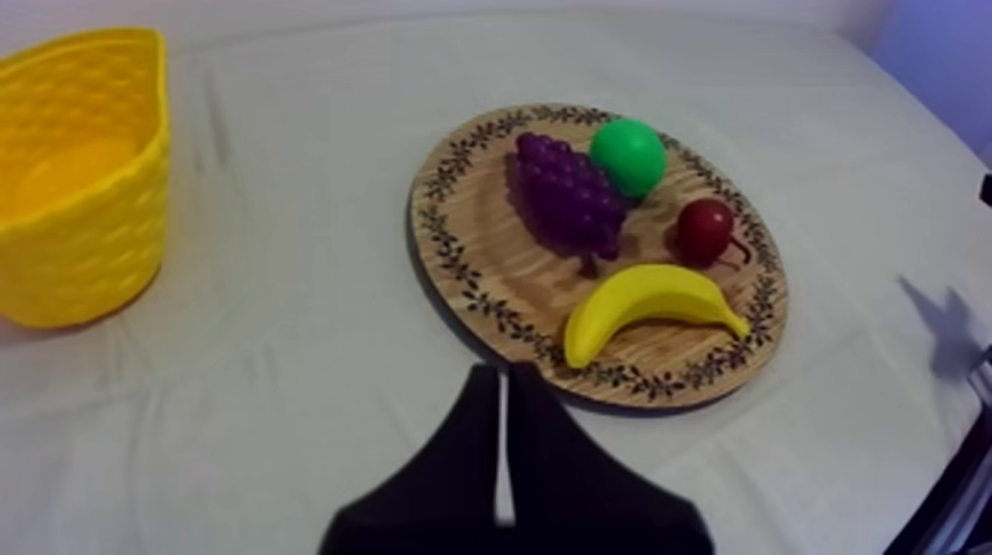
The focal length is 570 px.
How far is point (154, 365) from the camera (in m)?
0.321
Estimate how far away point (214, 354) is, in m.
0.335
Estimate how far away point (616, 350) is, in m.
0.385
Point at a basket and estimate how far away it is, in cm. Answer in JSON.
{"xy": [74, 169], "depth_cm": 39.0}
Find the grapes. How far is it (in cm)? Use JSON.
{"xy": [570, 194], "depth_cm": 41.7}
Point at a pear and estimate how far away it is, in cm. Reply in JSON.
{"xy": [629, 154], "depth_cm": 46.0}
